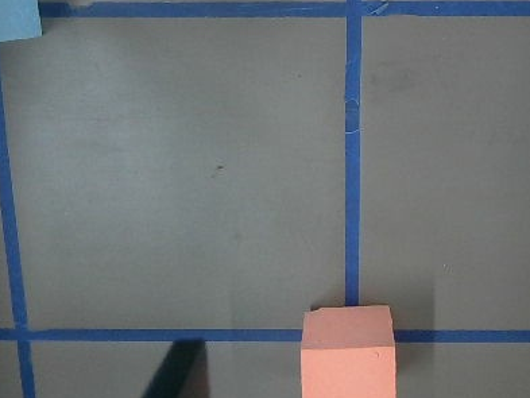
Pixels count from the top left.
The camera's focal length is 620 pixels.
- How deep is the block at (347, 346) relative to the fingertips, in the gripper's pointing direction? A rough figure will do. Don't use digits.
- two hundred thirty-five millimetres
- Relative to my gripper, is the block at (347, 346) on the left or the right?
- left
